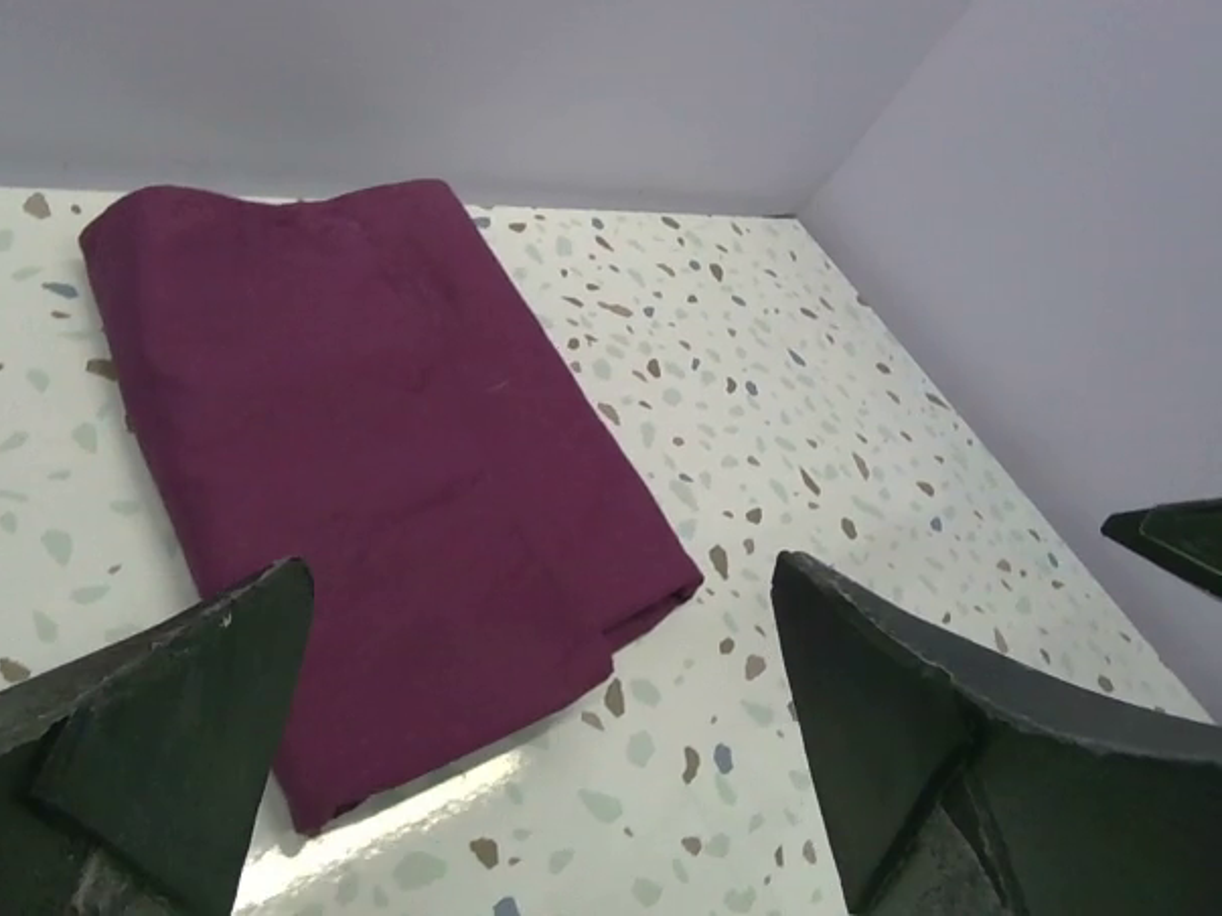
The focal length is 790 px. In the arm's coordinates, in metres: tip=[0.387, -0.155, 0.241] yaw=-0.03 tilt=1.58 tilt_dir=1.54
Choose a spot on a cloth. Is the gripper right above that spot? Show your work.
Cloth: pixel (351, 400)
Spot straight below the gripper: (307, 862)
Offset right in the picture ~ -0.030 m (measured parallel to the ground, though from here the point appears right of the landing spot)
Offset up in the picture ~ 0.200 m
Picture right, in the arm's axes = (cos(yaw), sin(yaw)) = (cos(-0.03), sin(-0.03)) = (1.000, -0.030)
Picture up, in the arm's axes = (-sin(yaw), cos(yaw)) = (0.030, 1.000)
Move = offset right * picture right + offset up * picture up = -0.030 * (1.000, -0.030) + 0.200 * (0.030, 1.000) = (-0.024, 0.201) m
Goal = tip + move = (0.387, -0.155) + (-0.024, 0.201) = (0.363, 0.046) m
Distance to move = sqrt((-0.024)**2 + 0.201**2) = 0.202 m
Lined up (within 0.02 m)? 0.202 >= 0.02, so no
